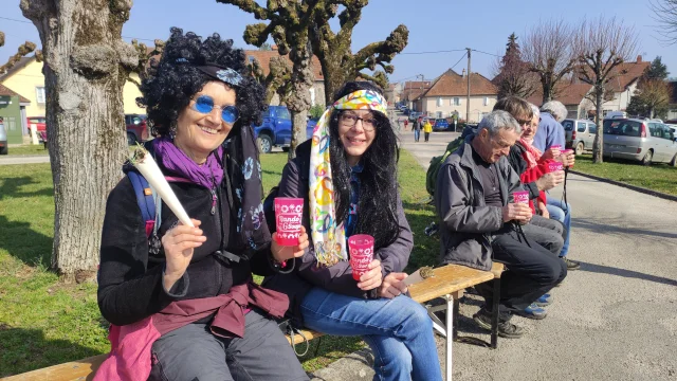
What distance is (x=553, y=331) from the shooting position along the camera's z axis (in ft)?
12.2

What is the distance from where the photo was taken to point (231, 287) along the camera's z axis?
6.84ft

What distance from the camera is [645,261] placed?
5.33 meters

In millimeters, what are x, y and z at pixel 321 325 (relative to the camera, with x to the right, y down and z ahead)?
(-89, 690, 2377)

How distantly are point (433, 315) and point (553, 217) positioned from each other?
2522 mm

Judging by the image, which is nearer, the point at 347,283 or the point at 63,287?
the point at 347,283

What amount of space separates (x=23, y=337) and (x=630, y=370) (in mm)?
4131

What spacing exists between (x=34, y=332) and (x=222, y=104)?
2.44 metres

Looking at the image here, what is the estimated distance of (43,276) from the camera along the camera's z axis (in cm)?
408

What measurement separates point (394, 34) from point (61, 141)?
27.7 ft

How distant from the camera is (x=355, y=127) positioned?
256 centimetres

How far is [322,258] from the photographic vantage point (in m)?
2.37

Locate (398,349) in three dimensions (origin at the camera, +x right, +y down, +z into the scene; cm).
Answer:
(29, 77, 224)

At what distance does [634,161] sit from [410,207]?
13.1m

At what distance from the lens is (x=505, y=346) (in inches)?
137

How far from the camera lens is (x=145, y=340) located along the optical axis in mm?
1762

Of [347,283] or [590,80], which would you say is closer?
[347,283]

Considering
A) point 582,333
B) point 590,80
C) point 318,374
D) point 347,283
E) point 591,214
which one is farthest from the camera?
point 590,80

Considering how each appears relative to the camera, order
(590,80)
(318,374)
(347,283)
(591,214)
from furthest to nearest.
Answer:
(590,80) > (591,214) > (318,374) > (347,283)

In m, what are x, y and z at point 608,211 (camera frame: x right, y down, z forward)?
(4.68, 0.36, 8.04)

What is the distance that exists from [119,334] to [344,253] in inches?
45.5

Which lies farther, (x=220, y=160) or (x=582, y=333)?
(x=582, y=333)

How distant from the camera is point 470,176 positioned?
3.42m
